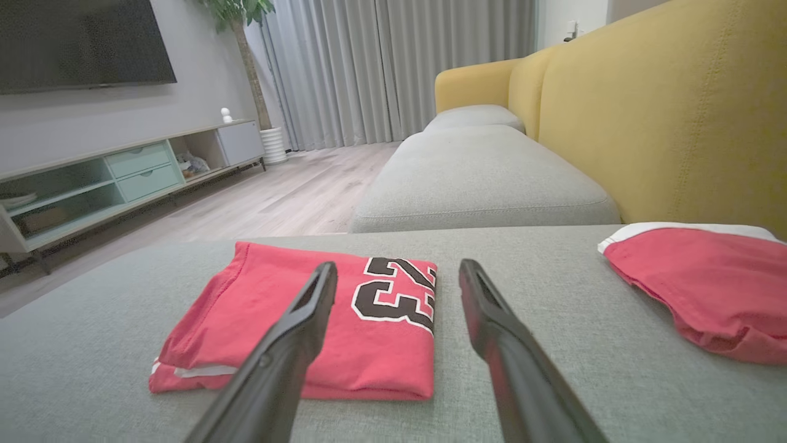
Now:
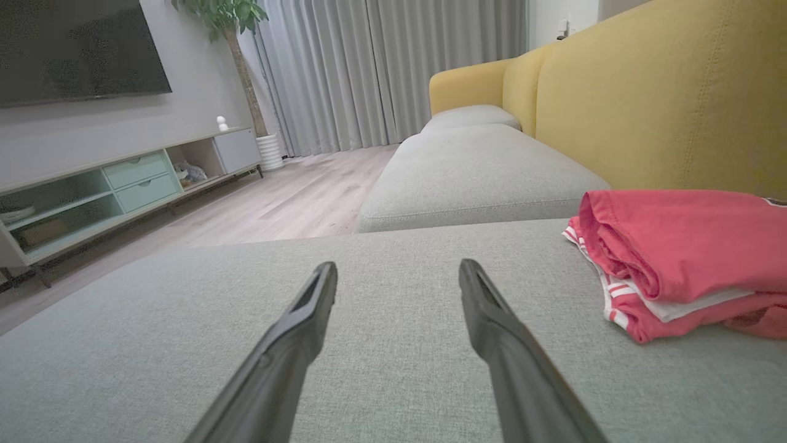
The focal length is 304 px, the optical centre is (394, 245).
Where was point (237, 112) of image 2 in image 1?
[241, 104]
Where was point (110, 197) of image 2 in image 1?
[112, 186]
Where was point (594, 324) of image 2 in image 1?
[569, 339]
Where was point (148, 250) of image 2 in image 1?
[148, 240]
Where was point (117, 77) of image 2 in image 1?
[122, 66]
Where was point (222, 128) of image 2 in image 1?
[226, 120]
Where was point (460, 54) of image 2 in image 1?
[468, 52]
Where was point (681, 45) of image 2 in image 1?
[683, 53]
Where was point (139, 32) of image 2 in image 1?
[145, 22]
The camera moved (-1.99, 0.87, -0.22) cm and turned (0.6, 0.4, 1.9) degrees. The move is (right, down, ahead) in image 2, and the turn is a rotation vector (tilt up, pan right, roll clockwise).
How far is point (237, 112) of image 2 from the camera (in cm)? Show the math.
In image 1: (241, 104)
Lens distortion: small
Without the rotation = (241, 104) rotated by (-0.6, -0.4, -1.9) degrees = (235, 113)
Disparity in x = 235 − 237 = -2 px, too small to triangulate
Estimated depth ≈ 311.7 cm
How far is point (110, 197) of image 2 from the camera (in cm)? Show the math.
In image 1: (112, 186)
Lens distortion: too large to triangulate
Estimated depth ≈ 173.7 cm
